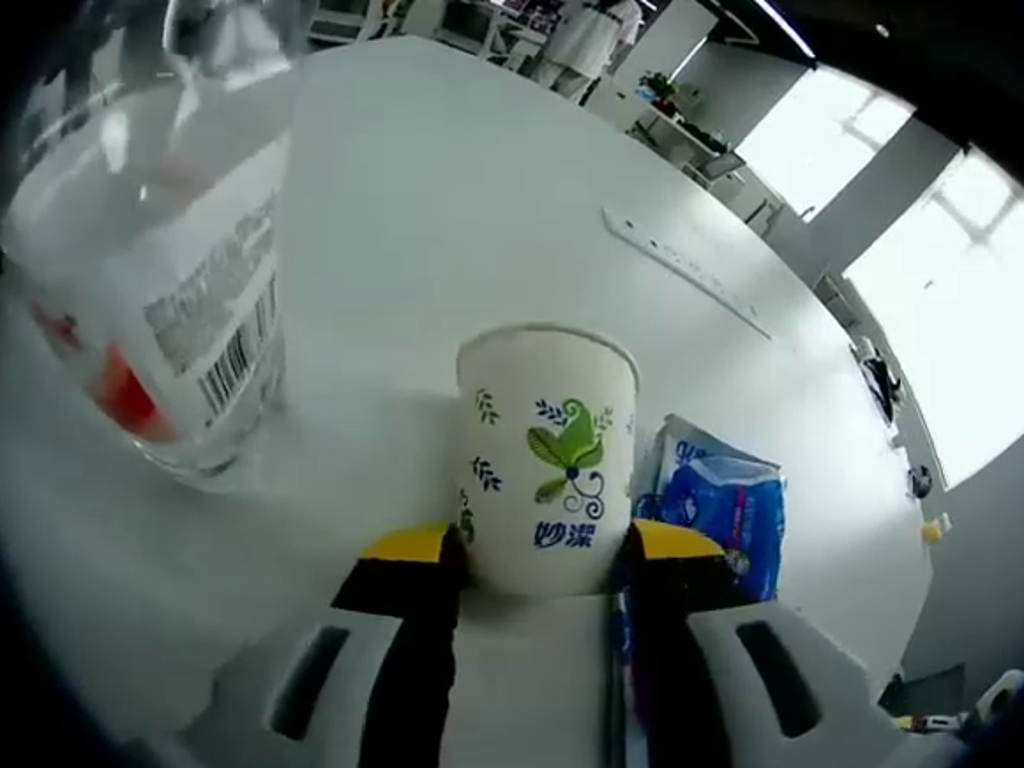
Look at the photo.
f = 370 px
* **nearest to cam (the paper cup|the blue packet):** the paper cup
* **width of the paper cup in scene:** 5.2 cm
